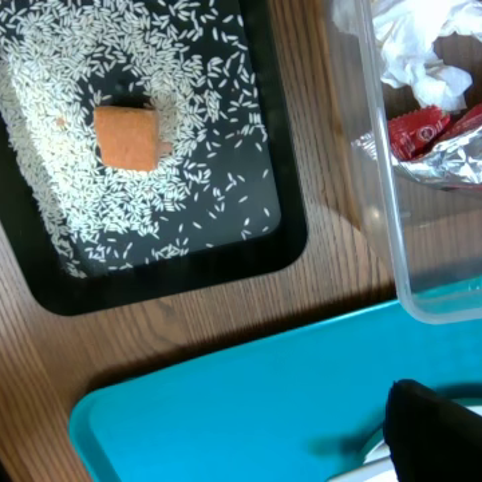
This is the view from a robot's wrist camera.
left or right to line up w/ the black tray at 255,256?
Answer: right
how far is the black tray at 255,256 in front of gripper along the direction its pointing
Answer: 196 mm
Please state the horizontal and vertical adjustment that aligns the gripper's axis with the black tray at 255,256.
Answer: right: 52 mm, down: 70 mm
